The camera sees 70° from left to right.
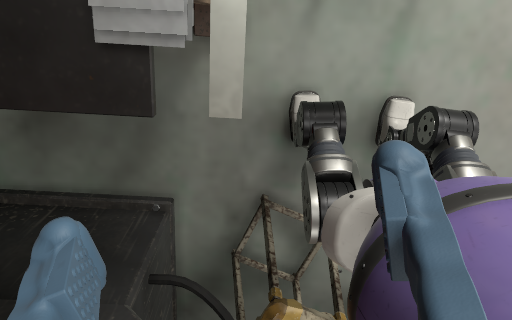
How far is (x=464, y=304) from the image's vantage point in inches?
2.68

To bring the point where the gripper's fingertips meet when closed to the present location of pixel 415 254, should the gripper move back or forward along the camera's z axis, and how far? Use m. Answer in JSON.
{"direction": "back", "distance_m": 0.050}

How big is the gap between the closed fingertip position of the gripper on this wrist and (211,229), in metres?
1.437

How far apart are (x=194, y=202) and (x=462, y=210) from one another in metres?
1.162

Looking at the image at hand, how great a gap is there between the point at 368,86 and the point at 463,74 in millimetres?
334

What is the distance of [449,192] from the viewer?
48.5cm

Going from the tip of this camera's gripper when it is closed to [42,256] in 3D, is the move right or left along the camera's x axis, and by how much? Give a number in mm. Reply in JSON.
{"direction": "left", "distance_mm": 58}

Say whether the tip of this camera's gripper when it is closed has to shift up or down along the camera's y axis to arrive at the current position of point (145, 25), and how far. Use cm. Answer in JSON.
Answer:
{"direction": "up", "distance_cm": 16.4}

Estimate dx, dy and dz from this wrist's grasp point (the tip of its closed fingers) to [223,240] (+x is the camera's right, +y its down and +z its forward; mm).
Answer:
(-129, 321, 1420)

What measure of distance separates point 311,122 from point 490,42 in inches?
31.22

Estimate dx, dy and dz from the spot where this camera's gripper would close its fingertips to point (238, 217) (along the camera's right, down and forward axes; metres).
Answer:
(-0.063, 0.217, 1.379)

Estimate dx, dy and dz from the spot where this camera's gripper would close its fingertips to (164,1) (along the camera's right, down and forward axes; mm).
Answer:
(-87, -185, 251)

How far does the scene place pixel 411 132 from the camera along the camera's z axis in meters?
1.085

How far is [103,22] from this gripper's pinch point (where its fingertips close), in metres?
0.347

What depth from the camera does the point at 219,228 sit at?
1.532 metres

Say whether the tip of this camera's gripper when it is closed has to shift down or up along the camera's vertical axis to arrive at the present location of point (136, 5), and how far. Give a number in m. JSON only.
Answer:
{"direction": "up", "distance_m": 0.181}

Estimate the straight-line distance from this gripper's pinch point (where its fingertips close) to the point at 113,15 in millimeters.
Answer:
343

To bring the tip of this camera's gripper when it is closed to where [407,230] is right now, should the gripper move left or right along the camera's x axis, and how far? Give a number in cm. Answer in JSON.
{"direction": "right", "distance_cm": 4.6}

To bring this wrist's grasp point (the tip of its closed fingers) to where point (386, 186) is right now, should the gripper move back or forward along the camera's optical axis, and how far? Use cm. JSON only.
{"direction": "back", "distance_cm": 2.8}

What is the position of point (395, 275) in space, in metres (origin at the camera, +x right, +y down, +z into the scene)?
(0.038, 0.032, 0.101)
